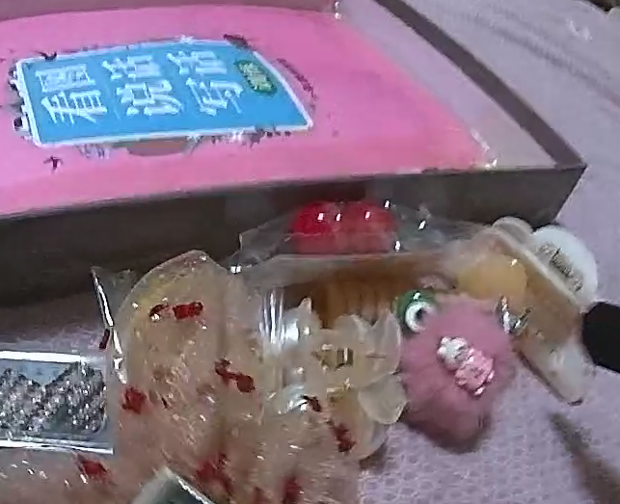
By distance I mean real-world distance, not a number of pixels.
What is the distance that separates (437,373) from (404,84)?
216 mm

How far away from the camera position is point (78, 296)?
170 millimetres

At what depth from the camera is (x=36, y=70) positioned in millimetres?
256

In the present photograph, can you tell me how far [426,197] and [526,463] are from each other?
9.5cm

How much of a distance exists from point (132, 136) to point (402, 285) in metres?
0.123

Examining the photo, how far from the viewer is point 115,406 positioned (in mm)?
108

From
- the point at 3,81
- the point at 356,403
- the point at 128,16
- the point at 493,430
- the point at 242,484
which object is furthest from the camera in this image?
the point at 128,16

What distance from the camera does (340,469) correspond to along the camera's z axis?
0.401 ft

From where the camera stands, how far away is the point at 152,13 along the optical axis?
1.083 ft

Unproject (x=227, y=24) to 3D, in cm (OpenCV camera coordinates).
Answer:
(-4.2, -13.7, 33.6)

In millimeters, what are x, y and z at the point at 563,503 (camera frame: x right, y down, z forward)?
(87, 74, 169)

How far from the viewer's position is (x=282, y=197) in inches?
6.92

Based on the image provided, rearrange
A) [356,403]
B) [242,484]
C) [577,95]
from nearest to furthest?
[242,484] < [356,403] < [577,95]

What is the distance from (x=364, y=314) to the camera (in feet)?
0.588

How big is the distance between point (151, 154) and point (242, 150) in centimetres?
3.8

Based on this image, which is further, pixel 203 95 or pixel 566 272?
pixel 203 95

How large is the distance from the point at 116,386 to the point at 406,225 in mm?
107

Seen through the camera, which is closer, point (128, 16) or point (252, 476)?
point (252, 476)

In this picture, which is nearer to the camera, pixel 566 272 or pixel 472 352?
pixel 472 352

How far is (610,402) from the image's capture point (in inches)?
8.23

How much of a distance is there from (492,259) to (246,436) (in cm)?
12.0

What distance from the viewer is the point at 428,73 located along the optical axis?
0.336 meters

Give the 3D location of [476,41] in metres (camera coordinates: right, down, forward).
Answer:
(0.135, -0.166, 0.434)
